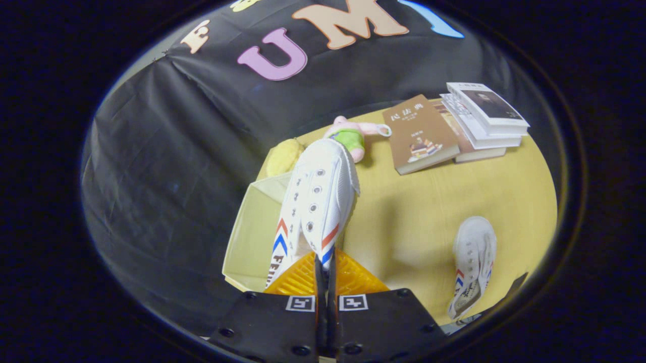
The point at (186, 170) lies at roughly 0.59 metres from the camera.
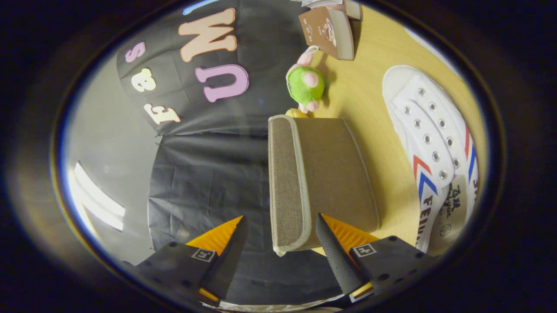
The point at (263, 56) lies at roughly 0.53 metres from the camera.
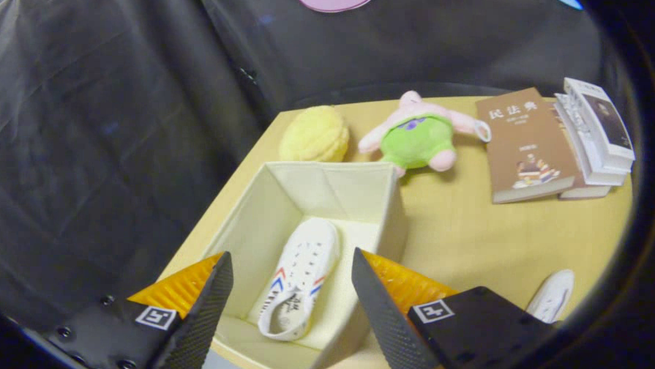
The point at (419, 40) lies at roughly 0.55 metres from the camera.
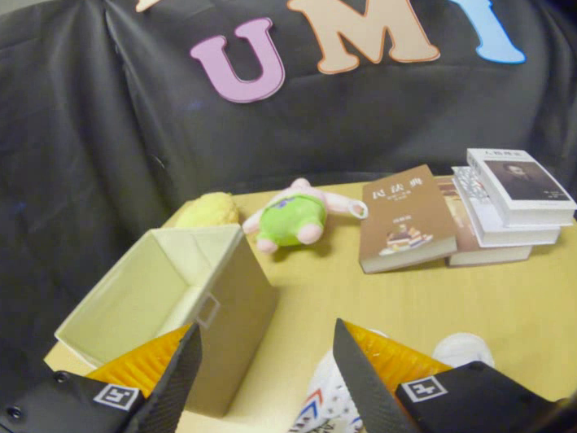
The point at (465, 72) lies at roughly 0.52 metres from the camera.
